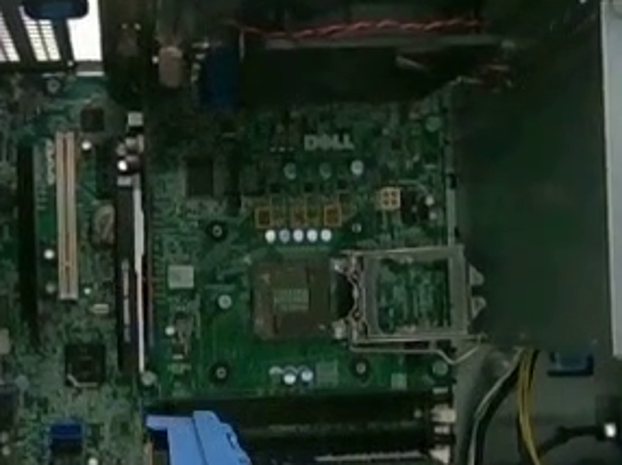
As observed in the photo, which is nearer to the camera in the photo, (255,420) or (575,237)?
(575,237)

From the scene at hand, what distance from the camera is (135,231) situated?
38.3 cm

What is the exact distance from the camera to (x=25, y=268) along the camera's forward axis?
1.419 feet

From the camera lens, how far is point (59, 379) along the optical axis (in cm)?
43.5

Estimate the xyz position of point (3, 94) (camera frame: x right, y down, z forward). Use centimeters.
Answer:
(-16.1, -7.3, 44.0)

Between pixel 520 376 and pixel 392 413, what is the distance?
68 mm

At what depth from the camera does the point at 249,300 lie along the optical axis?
46.0cm

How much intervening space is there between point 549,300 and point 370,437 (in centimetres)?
12.6

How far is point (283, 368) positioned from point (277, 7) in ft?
0.670

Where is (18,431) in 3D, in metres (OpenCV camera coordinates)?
(-0.151, 0.104, 0.427)

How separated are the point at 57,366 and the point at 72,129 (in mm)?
125

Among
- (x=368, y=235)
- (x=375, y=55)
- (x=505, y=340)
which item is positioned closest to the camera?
(x=375, y=55)

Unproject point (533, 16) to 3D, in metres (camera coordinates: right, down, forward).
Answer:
(0.089, -0.087, 0.378)

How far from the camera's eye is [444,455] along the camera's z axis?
475 mm

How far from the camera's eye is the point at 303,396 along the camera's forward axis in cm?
45.9

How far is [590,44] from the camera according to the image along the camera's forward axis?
364 millimetres

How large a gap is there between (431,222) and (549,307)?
0.104 m

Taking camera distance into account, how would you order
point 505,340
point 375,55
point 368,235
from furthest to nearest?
point 368,235 → point 505,340 → point 375,55

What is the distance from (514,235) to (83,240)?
0.212m

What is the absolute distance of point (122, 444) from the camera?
0.437 metres

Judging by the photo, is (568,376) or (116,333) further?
(568,376)

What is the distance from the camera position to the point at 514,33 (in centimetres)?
40.1
